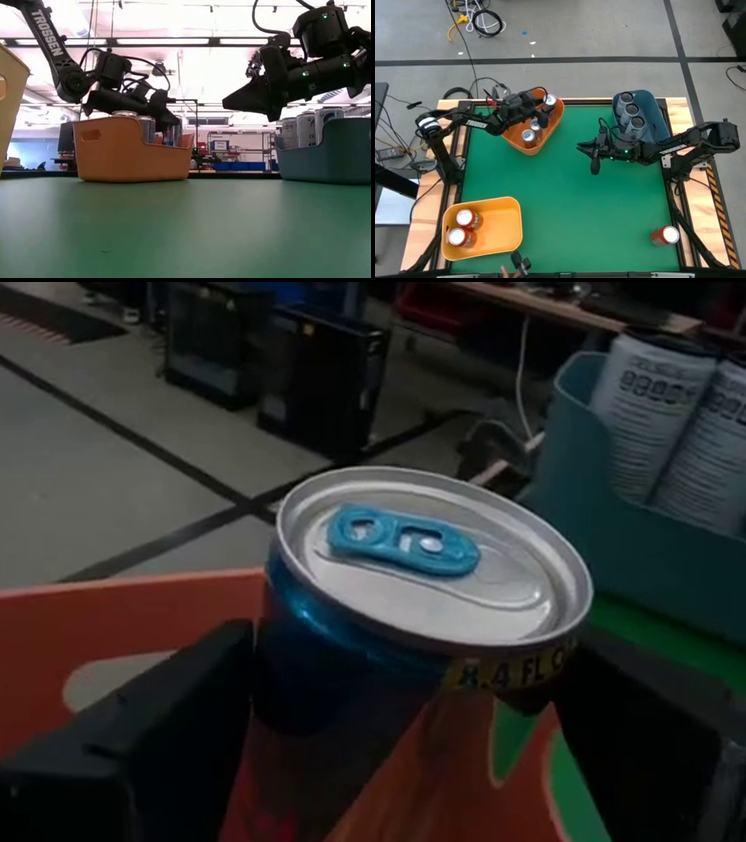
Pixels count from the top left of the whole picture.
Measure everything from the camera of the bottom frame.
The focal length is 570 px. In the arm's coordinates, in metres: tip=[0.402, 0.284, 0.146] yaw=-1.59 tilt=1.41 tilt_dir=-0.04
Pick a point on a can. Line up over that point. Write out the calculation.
Can: pixel (413, 604)
Where the gripper would land: (395, 644)
Offset right in the image ≈ -0.003 m
Offset up in the image ≈ -0.016 m (as if seen from straight overhead; perspective puts the point's pixel above the landing spot)
Image right, in the arm's axes = (cos(yaw), sin(yaw)) = (cos(-1.59), sin(-1.59)) = (-0.019, -1.000)
Image up, in the arm's axes = (-sin(yaw), cos(yaw)) = (1.000, -0.019)
Move = offset right * image right + offset up * image up = -0.003 * (-0.019, -1.000) + (-0.016) * (1.000, -0.019) = (-0.016, 0.003) m
Target = tip + move = (0.402, 0.284) + (-0.016, 0.003) = (0.386, 0.287) m
Distance to move = sqrt((-0.016)^2 + 0.003^2) = 0.016 m
Already lined up (within 0.02 m)? 0.016 < 0.02, so yes
